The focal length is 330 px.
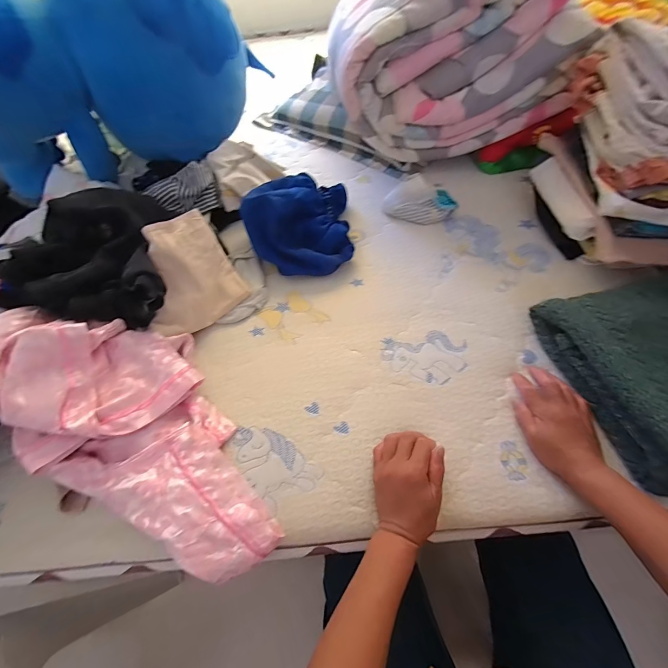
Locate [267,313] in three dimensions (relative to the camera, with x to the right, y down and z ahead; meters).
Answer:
(-0.123, -0.038, 0.613)

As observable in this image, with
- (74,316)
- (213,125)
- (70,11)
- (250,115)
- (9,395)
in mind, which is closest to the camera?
(9,395)

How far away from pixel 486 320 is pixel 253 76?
4.004ft

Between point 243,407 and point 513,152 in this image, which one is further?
point 513,152

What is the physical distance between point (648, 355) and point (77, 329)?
0.789 meters

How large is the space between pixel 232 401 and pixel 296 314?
190 mm

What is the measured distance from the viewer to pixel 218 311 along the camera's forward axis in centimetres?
59.8

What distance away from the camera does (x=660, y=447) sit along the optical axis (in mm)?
389

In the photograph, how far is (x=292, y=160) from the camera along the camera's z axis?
36.42 inches

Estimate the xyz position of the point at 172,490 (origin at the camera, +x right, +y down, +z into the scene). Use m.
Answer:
(-0.201, 0.195, 0.412)

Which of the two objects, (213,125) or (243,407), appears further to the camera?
(213,125)

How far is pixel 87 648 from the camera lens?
0.807m

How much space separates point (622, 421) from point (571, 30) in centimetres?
73.8

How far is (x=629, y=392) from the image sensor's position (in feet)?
1.377

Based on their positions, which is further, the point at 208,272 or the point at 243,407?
the point at 208,272

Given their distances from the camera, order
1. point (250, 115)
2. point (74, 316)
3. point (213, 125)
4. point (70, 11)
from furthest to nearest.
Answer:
point (250, 115), point (213, 125), point (70, 11), point (74, 316)

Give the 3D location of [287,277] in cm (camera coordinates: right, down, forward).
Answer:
(-9.3, -11.2, 66.2)

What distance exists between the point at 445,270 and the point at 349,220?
0.241 m

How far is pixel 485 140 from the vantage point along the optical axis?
2.564 ft

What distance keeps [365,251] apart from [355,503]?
46.4 centimetres

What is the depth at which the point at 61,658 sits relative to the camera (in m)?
0.766

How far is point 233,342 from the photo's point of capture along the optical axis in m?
0.579

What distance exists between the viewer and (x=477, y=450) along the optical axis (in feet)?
1.497
